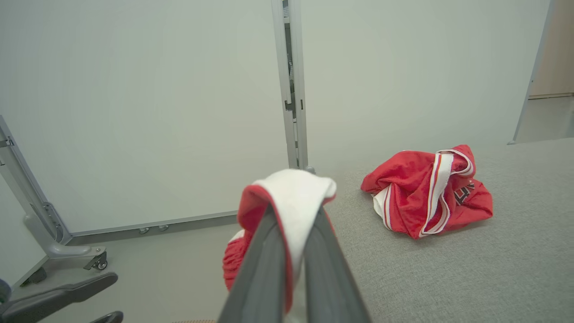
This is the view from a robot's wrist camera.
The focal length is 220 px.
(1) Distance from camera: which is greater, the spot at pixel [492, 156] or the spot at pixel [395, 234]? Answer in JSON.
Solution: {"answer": "spot at pixel [492, 156]"}
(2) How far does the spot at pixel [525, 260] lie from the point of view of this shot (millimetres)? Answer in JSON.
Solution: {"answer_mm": 258}
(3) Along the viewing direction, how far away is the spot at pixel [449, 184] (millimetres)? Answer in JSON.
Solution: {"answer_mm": 298}
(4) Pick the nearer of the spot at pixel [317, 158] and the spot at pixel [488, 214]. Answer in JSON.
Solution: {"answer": "spot at pixel [488, 214]"}
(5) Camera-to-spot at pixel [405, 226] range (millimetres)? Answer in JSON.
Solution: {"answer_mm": 319}
